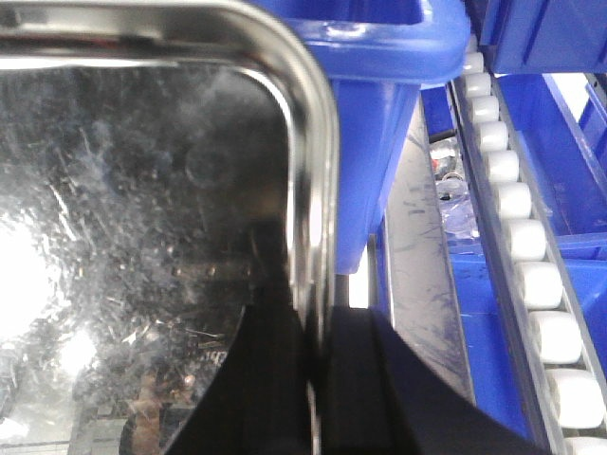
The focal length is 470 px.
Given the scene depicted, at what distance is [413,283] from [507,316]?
77 millimetres

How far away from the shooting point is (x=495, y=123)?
16.44 inches

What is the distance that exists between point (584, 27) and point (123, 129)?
46.3 cm

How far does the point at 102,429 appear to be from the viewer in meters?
0.17

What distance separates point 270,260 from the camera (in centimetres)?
14.4

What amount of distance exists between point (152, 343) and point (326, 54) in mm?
116

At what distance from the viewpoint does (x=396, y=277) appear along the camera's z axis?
281 millimetres

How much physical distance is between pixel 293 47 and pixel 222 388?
80 mm

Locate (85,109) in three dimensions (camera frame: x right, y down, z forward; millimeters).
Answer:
(-60, -29, 130)

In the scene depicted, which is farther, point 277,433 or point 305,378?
point 305,378

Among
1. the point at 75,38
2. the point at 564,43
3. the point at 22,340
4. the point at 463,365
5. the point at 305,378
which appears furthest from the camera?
the point at 564,43

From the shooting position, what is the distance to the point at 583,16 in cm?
43.0

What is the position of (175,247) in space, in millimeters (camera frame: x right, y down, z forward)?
(-40, 11, 146)

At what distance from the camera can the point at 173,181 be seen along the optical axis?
0.14 metres

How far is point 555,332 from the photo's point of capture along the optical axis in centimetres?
28.1

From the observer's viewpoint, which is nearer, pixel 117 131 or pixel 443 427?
pixel 443 427

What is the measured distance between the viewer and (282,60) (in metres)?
0.12

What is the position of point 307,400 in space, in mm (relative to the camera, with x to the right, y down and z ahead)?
(1, 34, 86)

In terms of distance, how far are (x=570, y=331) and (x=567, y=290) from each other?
0.03m

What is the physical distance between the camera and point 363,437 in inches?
2.88

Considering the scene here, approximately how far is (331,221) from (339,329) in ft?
0.11

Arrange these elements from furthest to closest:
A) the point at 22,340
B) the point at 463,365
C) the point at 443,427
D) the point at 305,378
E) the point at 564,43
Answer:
the point at 564,43, the point at 463,365, the point at 22,340, the point at 305,378, the point at 443,427

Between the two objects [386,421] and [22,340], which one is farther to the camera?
[22,340]
